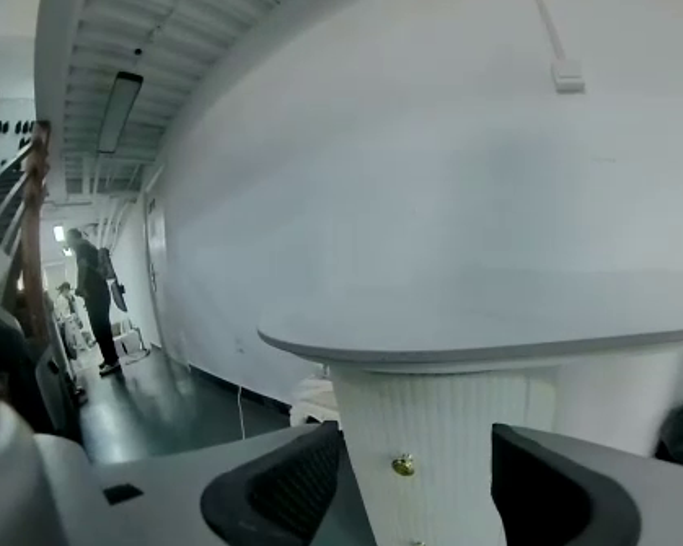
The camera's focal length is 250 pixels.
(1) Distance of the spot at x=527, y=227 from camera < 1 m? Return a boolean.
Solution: True
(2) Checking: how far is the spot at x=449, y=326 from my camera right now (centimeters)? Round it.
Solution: It's 19 cm away.
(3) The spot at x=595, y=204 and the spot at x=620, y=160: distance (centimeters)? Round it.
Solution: 15 cm or so.
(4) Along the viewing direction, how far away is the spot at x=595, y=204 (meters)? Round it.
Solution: Maybe 0.42 m.
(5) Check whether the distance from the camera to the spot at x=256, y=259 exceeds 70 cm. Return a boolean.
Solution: True
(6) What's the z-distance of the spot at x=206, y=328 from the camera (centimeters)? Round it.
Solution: Estimated at 184 cm.
